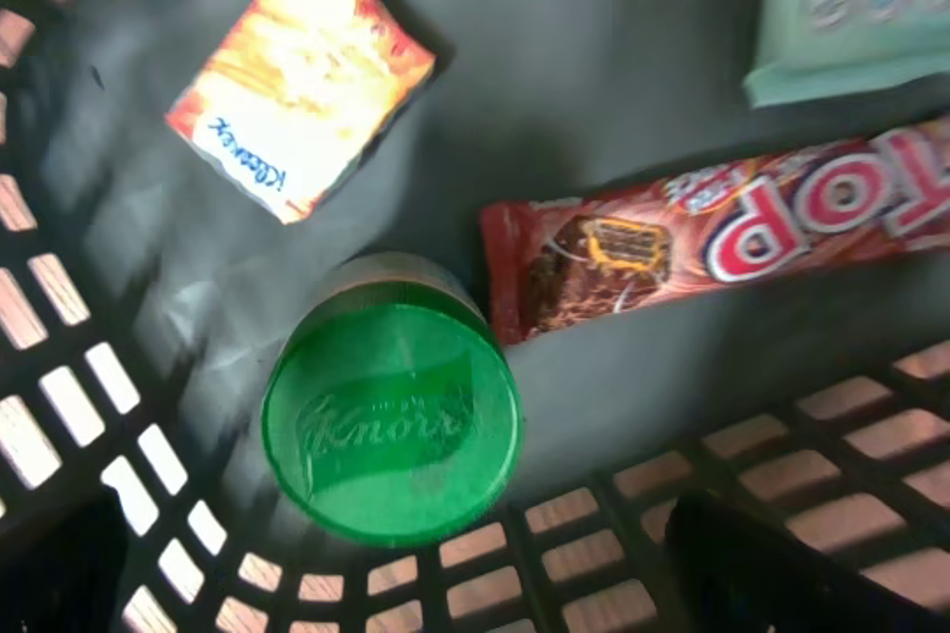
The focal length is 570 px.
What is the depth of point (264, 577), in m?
0.221
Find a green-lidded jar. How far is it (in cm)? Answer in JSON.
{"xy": [391, 422], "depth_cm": 14.2}
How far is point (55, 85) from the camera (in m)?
0.195
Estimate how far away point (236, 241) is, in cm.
21.5
